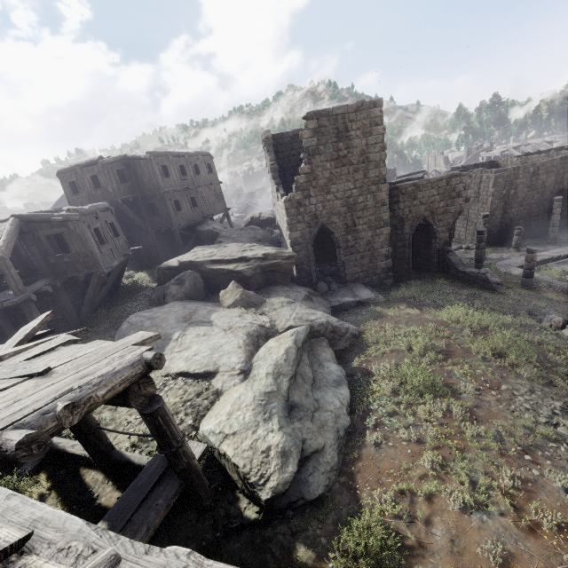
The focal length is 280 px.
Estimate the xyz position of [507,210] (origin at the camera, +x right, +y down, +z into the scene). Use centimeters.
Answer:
(2078, -682, 2644)

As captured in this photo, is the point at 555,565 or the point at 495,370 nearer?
the point at 555,565

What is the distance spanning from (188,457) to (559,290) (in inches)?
850

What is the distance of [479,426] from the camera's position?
23.2 ft

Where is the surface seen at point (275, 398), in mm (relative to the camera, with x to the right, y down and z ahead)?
(-216, 2943, 7273)

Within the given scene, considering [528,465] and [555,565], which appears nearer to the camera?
[555,565]

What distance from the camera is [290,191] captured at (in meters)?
20.9

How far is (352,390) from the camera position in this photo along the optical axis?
9336mm

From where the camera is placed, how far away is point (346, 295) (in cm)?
1642

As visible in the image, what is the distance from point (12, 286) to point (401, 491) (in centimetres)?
1492

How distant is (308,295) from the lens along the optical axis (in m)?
14.8

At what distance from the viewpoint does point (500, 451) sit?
20.6 feet

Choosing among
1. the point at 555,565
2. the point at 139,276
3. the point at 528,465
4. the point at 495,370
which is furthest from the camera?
the point at 139,276

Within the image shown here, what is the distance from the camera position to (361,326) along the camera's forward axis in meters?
13.5

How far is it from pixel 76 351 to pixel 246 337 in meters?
5.46

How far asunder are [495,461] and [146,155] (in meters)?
25.3

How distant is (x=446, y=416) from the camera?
753cm

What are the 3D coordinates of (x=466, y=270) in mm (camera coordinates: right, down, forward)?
(11439, -863, 17812)

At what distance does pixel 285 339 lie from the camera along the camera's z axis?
30.8ft

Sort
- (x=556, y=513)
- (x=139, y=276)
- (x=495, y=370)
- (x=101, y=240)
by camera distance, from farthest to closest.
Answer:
(x=139, y=276), (x=101, y=240), (x=495, y=370), (x=556, y=513)

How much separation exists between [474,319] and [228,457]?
1126cm

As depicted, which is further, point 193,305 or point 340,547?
point 193,305

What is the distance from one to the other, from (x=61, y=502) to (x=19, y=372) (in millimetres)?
3472
